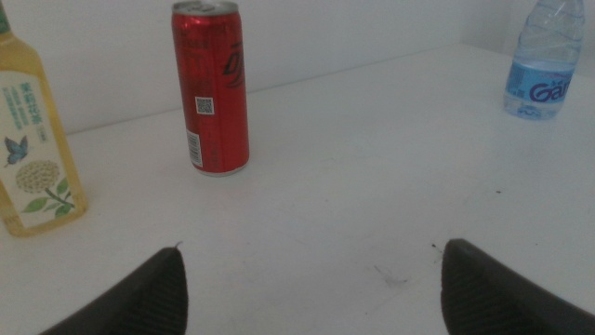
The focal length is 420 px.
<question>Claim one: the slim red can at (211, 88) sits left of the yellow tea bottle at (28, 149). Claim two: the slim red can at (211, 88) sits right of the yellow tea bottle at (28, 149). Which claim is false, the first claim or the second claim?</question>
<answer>The first claim.</answer>
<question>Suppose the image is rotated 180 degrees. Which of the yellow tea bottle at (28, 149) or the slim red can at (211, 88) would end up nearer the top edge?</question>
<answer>The yellow tea bottle.</answer>
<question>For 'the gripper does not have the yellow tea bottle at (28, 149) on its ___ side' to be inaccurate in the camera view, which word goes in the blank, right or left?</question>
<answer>Left.</answer>
